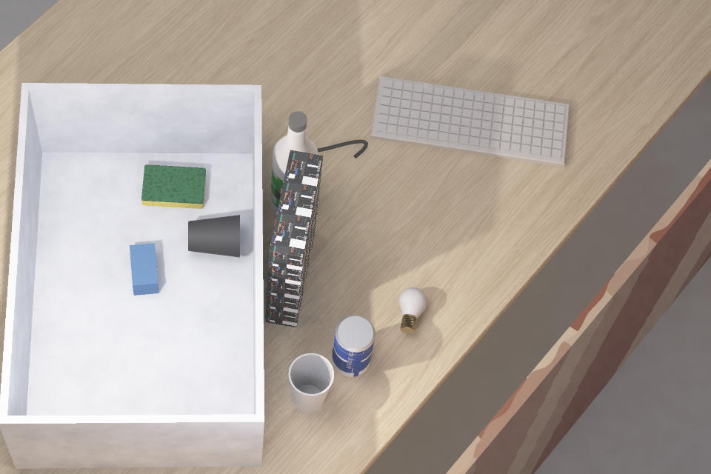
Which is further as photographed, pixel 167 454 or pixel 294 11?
pixel 294 11

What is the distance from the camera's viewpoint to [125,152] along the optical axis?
2875mm

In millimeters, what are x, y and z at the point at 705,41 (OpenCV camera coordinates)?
(673, -377, 3077)

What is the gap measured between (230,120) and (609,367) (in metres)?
1.015

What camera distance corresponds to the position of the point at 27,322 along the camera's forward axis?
8.739ft

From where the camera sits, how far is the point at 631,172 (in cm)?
383.2

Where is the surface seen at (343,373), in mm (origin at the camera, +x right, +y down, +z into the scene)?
(-21, 231, 2710)

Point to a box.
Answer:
[292,238]

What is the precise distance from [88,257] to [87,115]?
0.247 m

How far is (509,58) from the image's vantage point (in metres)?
3.028

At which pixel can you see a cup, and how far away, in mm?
(215, 235), 2745 mm

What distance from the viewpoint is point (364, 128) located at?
2.938 meters

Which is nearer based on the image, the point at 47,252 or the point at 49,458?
the point at 49,458

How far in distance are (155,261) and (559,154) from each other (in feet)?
2.505

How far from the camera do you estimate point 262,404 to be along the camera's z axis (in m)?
2.457

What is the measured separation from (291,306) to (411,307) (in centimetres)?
21.2

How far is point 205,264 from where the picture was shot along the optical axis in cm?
279.2

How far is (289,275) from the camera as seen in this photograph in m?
2.570

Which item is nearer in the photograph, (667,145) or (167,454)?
(167,454)
